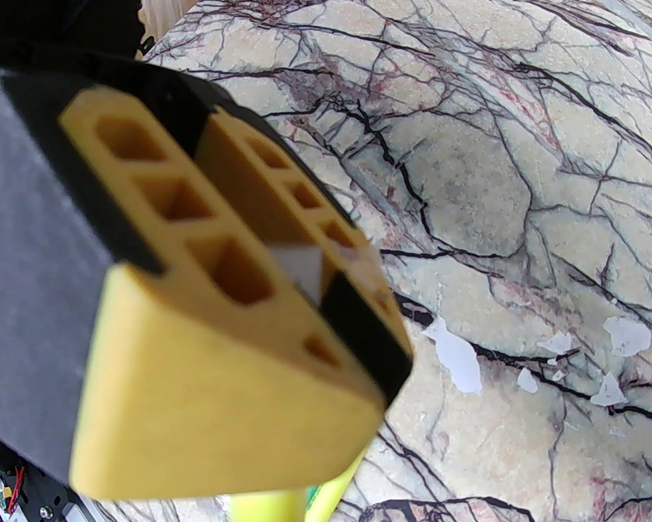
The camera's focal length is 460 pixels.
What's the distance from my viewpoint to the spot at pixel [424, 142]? Approximately 32.9 cm
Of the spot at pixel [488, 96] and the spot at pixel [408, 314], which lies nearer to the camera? The spot at pixel [408, 314]
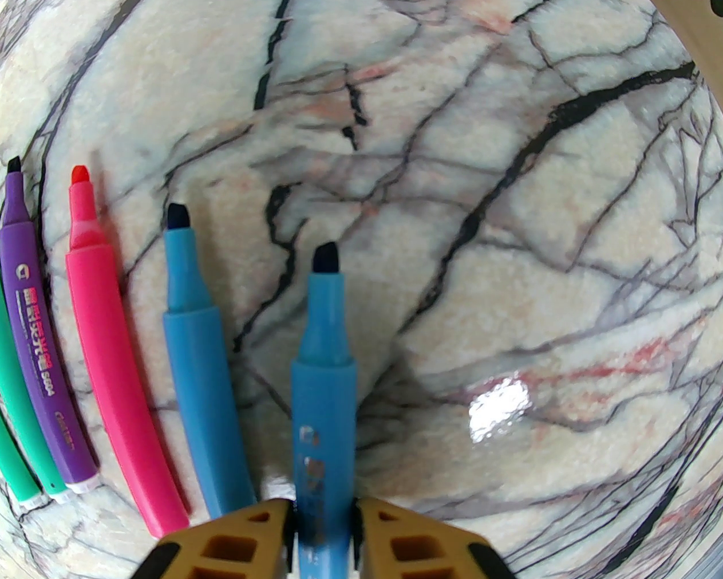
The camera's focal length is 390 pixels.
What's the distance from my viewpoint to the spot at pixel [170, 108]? Approximately 8.7 cm
